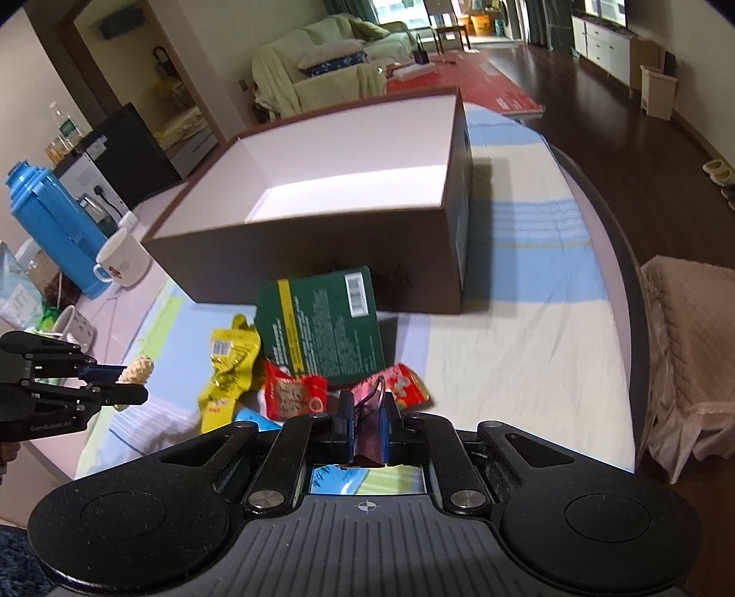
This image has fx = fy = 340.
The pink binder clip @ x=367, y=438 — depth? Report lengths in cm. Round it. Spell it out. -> eleven centimetres
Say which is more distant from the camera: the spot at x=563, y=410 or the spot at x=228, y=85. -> the spot at x=228, y=85
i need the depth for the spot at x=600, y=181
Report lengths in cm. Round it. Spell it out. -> one hundred thirty-four centimetres
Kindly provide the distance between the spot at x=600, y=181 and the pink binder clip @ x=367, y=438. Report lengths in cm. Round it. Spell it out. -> one hundred ninety-one centimetres
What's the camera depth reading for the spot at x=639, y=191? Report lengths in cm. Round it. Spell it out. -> one hundred twenty-three centimetres
